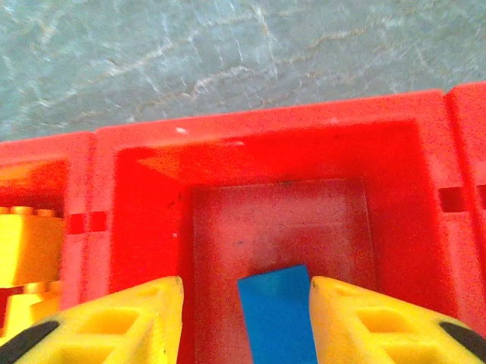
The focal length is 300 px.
Prompt: Report the depth value at the blue brick located at (278, 319).
Options: 2.6 centimeters | 12.5 centimeters | 7.4 centimeters | 4.4 centimeters
Response: 12.5 centimeters

Prompt: Depth-wise, the point at (328, 125) or the point at (304, 198): which comes first?
Options: the point at (328, 125) | the point at (304, 198)
Response: the point at (328, 125)

Prompt: What's the distance from my viewpoint to the point at (50, 204)?
Options: 18.9 centimeters | 33.7 centimeters
Response: 18.9 centimeters

Prompt: between the point at (349, 292) and the point at (368, 179) which is further from camera
Options: the point at (368, 179) | the point at (349, 292)
Response: the point at (368, 179)

Prompt: Estimate depth: the point at (261, 295).
Options: 2.0 centimeters | 3.8 centimeters | 6.9 centimeters | 12.7 centimeters
Response: 12.7 centimeters

Prompt: The point at (286, 211) is how far from the camera?
Options: 5.3 centimeters | 11.3 centimeters | 16.6 centimeters | 7.7 centimeters
Response: 16.6 centimeters

Prompt: For the log: distance between the blue brick located at (278, 319) and the point at (328, 125)?
Options: 8.3 centimeters | 12.1 centimeters
Response: 8.3 centimeters

Prompt: I'd like to know the distance between the point at (286, 211) and the point at (261, 295).
Options: 3.2 centimeters | 5.2 centimeters
Response: 5.2 centimeters

